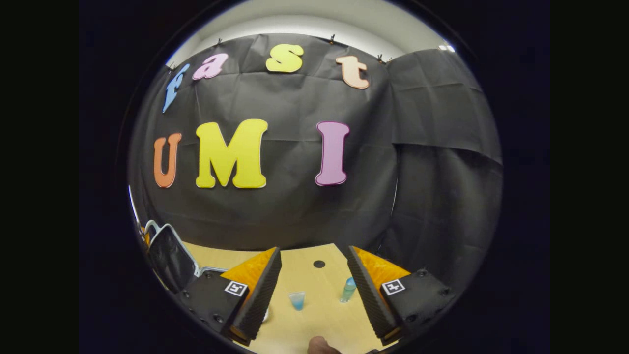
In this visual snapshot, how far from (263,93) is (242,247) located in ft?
2.73

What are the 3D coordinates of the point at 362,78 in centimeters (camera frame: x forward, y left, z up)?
(67.3, -29.3, 73.7)

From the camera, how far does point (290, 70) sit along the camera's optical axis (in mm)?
565

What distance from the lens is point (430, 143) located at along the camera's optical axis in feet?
2.05

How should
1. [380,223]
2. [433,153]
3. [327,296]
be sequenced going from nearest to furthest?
[327,296], [433,153], [380,223]

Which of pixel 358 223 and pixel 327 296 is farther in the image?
pixel 358 223

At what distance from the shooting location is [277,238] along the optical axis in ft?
2.47

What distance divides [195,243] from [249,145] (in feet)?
2.02

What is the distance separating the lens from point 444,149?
576mm

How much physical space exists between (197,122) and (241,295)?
2.596ft

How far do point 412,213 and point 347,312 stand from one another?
2.237 feet

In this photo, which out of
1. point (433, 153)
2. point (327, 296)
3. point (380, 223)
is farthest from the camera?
point (380, 223)

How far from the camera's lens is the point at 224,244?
2.233 ft

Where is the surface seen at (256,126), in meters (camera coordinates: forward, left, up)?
(0.608, 0.232, 0.315)

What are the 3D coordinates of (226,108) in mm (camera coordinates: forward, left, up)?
(553, 376, 417)

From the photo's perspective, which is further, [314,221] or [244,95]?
[314,221]

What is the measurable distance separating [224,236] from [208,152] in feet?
1.46

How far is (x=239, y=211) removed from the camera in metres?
0.67

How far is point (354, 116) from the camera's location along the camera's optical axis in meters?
0.70

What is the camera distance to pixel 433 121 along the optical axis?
57.4 centimetres

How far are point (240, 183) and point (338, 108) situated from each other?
59.8 centimetres

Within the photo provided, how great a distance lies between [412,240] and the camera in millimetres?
770
